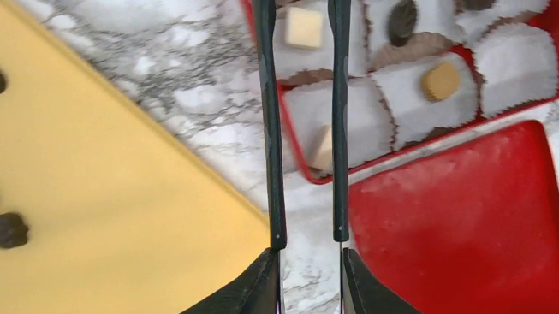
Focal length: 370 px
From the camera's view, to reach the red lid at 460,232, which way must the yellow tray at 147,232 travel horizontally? right
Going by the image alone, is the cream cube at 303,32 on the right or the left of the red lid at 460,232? left
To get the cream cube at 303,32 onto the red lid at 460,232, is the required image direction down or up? down
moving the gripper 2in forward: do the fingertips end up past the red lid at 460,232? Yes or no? no
